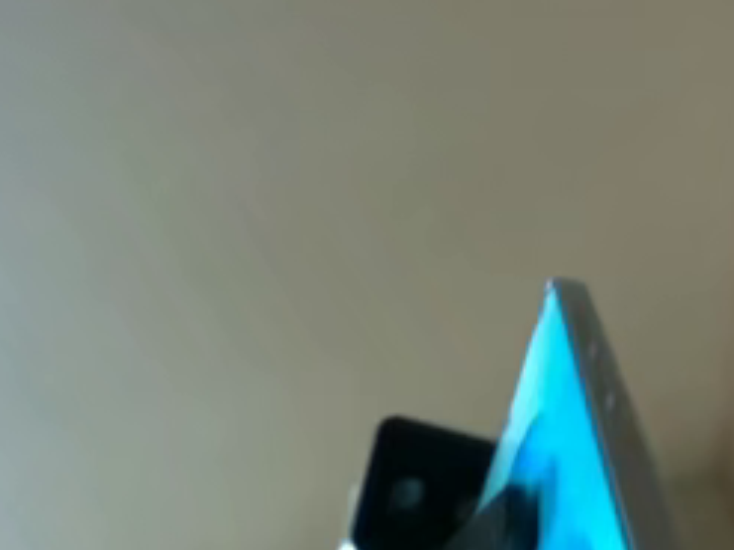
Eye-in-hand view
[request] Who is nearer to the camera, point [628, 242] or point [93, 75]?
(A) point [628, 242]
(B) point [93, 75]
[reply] B
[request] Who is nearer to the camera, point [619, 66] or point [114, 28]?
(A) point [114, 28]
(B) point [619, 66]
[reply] A
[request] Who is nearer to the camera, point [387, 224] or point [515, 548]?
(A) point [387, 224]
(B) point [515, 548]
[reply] B
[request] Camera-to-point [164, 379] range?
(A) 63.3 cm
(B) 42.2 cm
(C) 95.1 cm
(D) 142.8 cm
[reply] A
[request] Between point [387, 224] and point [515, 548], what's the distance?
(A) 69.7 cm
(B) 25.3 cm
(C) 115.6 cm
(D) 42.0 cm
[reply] D
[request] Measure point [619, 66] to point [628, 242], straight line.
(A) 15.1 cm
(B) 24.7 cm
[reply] A
